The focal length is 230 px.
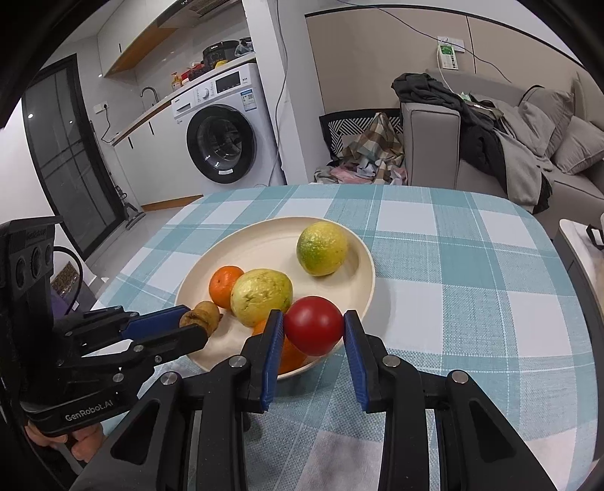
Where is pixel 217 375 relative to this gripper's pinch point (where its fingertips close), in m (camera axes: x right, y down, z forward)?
(-0.034, 0.003, -0.060)

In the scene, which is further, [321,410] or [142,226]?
[142,226]

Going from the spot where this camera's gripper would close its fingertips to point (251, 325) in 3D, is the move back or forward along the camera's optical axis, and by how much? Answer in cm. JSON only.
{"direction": "forward", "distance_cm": 4.1}

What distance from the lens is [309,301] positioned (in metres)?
0.115

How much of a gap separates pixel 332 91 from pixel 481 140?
1.048 meters

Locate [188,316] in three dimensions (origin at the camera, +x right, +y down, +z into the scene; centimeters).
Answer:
(-9.2, 4.1, 15.0)

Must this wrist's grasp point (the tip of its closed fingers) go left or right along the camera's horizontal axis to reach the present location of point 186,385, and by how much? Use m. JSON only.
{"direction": "left", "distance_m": 0.048}

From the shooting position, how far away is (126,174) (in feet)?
5.376

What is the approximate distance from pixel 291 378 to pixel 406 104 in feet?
3.091

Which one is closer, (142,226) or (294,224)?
(294,224)

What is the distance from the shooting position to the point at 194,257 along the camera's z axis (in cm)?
30.6

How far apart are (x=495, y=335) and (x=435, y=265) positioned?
0.317ft

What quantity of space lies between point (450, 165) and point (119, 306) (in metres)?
0.943

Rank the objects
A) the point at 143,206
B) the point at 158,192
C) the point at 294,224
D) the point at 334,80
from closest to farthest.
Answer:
the point at 294,224 < the point at 334,80 < the point at 158,192 < the point at 143,206

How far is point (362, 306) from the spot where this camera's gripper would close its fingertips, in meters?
0.057

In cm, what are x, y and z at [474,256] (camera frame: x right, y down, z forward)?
(17.8, -0.6, 21.1)

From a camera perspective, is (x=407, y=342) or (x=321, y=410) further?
(x=407, y=342)

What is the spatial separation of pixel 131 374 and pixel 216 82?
4.214 feet

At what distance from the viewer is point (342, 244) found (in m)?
0.207

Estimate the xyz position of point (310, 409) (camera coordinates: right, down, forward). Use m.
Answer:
(-0.002, 0.104, 0.140)

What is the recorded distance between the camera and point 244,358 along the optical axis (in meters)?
0.079

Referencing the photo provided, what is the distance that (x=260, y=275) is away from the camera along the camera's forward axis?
6.87 inches

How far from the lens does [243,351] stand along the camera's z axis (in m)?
0.087

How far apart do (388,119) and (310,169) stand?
617 millimetres

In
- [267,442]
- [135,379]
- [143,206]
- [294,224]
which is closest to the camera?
[135,379]

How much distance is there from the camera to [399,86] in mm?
688

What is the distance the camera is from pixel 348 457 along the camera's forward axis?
109 millimetres
